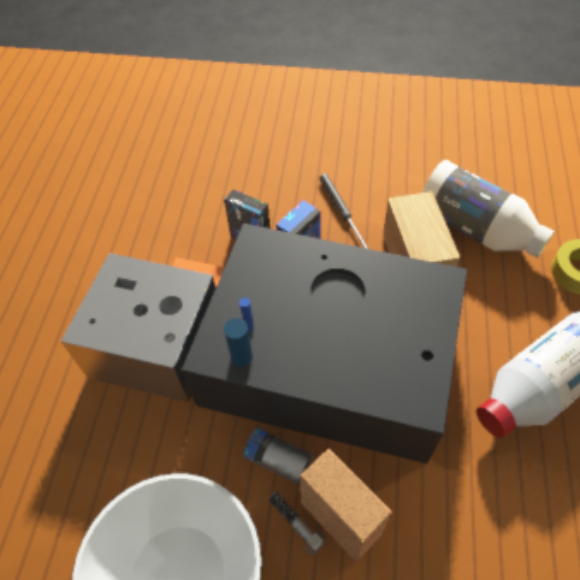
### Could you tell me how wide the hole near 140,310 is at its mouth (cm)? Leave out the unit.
1.2

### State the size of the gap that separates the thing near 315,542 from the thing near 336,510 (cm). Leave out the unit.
0.5

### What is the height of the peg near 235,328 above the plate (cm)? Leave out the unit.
4.5

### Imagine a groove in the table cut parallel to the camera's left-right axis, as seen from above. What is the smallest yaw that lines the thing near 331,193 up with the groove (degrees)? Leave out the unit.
68

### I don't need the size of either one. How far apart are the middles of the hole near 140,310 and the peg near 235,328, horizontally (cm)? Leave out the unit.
9.8

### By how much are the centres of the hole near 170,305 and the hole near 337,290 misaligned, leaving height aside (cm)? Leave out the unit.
13.9

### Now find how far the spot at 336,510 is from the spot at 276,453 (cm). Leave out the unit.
8.7

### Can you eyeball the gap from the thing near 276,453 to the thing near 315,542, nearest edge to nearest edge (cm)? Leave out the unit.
1.2

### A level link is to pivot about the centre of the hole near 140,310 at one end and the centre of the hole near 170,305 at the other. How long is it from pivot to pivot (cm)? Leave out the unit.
2.5

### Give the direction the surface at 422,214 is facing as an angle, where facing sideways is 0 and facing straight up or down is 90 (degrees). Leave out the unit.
90

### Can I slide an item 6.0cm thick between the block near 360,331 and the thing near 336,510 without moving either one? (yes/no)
No

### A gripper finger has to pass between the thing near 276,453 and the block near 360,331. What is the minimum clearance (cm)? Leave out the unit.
1.0

